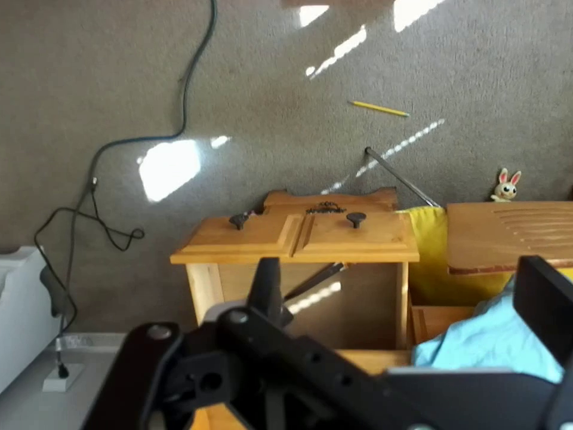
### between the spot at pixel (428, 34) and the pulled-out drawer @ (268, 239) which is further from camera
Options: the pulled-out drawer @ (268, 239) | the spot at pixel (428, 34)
the spot at pixel (428, 34)

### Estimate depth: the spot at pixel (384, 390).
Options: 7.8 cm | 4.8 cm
7.8 cm

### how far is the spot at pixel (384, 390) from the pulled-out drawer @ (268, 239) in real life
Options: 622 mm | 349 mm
622 mm

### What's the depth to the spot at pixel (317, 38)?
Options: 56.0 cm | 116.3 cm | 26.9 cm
116.3 cm

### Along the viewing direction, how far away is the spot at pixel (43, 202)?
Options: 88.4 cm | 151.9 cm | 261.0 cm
151.9 cm

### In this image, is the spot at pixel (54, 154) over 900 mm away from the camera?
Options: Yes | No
Yes

